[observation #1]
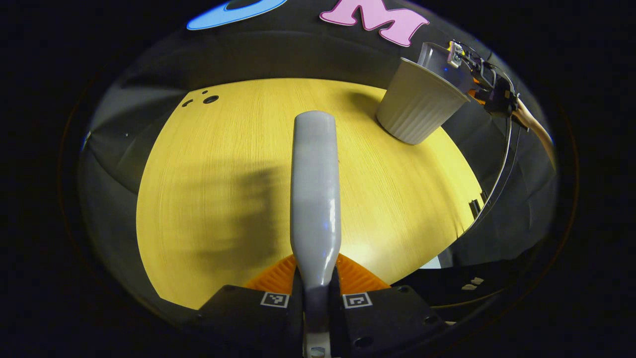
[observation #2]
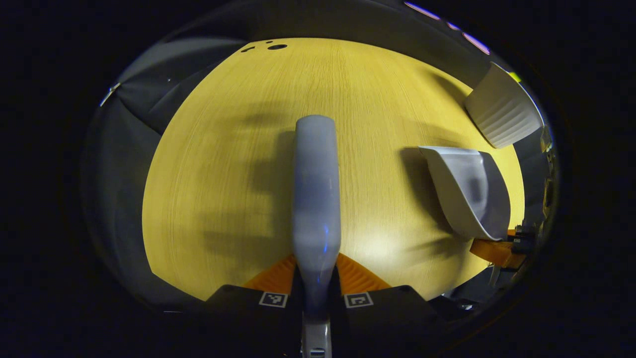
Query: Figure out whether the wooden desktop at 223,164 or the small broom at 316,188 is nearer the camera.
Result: the small broom
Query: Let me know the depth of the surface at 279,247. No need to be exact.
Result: about 144 mm
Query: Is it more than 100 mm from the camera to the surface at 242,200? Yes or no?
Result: yes
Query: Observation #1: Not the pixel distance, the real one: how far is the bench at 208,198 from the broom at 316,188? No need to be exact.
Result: about 220 mm
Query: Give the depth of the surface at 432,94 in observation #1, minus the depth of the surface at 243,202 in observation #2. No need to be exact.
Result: 67 mm
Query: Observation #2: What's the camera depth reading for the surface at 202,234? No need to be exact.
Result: about 141 mm
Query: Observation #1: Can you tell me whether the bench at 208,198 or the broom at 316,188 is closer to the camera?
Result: the broom
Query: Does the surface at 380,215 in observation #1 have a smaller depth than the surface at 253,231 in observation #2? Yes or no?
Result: no
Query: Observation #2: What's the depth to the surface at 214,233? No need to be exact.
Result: about 143 mm
